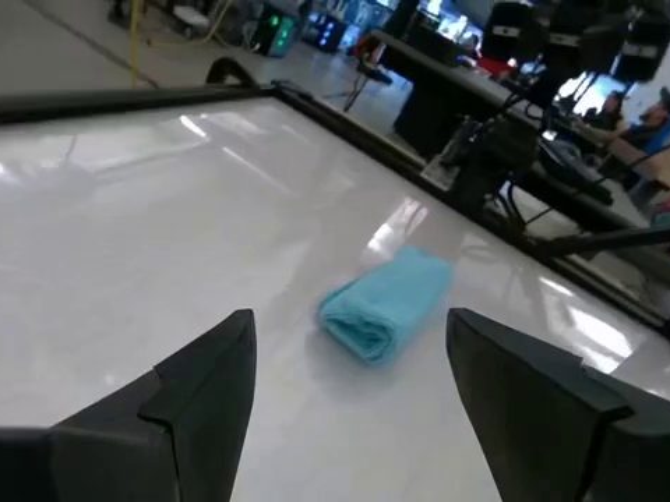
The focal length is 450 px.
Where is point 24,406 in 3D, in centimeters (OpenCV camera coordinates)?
(-13.5, 6.8, 18.7)

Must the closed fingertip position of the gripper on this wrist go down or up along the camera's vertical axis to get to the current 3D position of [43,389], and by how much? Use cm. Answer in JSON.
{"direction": "down", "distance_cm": 4.3}

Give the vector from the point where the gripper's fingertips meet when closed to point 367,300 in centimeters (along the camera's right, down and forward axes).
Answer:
(1.9, 1.5, 21.0)

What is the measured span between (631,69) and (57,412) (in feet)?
2.019

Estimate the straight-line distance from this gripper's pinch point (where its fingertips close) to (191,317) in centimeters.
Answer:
19.6

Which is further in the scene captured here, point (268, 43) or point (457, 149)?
point (268, 43)

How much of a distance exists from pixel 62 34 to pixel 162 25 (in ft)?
3.478

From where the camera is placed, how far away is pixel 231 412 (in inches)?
3.45

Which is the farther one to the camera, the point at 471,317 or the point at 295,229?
the point at 295,229

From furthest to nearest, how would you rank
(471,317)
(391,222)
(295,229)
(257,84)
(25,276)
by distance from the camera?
(257,84)
(391,222)
(295,229)
(25,276)
(471,317)

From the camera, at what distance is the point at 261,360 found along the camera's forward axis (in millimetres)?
280

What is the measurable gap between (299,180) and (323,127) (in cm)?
25.1

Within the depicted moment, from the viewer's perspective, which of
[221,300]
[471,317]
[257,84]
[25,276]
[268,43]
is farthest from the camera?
[268,43]

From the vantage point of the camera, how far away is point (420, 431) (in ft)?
0.952

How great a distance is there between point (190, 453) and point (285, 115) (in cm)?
68.8

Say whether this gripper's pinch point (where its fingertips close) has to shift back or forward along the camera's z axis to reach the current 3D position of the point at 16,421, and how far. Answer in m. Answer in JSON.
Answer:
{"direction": "forward", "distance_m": 0.073}

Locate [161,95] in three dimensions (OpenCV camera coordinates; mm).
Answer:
(-203, -182, 516)

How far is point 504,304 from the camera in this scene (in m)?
0.514

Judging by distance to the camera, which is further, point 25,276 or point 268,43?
point 268,43

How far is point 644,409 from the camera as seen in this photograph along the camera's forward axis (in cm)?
6.2

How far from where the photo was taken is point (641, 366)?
555 millimetres

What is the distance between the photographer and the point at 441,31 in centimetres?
116.6

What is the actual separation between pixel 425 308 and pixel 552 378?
11.13 inches

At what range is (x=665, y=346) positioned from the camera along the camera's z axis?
25.80 inches

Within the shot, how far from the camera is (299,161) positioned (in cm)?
57.3

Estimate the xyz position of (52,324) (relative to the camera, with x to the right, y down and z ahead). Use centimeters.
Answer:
(-14.7, 3.8, 22.4)
